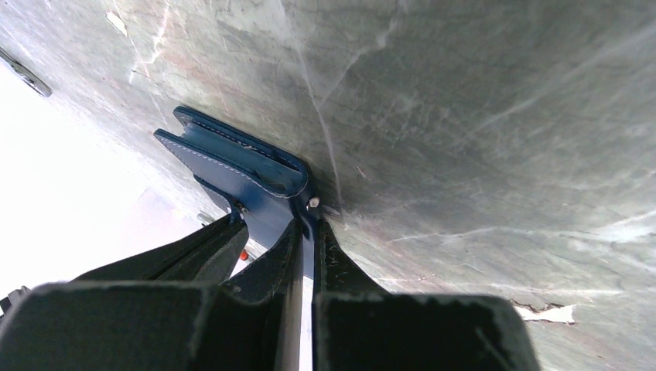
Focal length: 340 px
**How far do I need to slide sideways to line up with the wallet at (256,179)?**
About 2.1 cm to the left, I think.

